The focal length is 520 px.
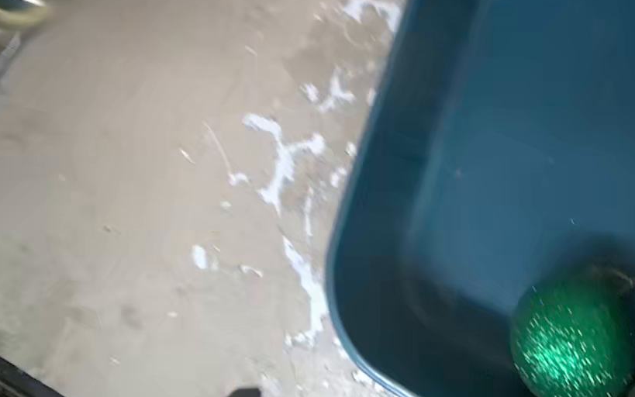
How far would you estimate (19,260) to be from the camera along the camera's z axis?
52.1cm

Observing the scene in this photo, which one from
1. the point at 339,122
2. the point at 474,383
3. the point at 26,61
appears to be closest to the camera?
the point at 474,383

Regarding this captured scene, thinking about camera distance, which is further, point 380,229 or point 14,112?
point 14,112

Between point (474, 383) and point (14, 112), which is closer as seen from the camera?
point (474, 383)

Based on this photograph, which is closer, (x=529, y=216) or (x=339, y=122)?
(x=529, y=216)

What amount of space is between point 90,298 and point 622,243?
1.298 ft

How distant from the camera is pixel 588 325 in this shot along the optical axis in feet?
0.70

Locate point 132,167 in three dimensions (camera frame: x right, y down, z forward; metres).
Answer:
(-0.138, -0.026, 0.458)

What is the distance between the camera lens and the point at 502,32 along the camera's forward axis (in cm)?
28.7

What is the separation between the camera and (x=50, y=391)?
485 millimetres

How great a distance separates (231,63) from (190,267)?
0.465 ft

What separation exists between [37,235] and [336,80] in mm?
302

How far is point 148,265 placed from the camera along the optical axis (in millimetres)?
440

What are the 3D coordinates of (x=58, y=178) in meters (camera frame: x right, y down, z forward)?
(-0.208, -0.021, 0.505)

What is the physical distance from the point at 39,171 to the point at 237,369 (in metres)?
0.26

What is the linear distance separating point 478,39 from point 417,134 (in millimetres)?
67

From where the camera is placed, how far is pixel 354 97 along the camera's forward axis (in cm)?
34.8

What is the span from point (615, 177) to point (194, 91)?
31.2cm

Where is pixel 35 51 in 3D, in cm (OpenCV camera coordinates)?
(-24.9, -13.1, 53.9)

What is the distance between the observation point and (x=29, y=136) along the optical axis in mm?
532

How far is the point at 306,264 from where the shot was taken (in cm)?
36.2

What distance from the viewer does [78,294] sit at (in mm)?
479

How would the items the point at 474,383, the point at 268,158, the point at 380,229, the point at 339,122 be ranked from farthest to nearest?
the point at 268,158 > the point at 339,122 > the point at 380,229 > the point at 474,383
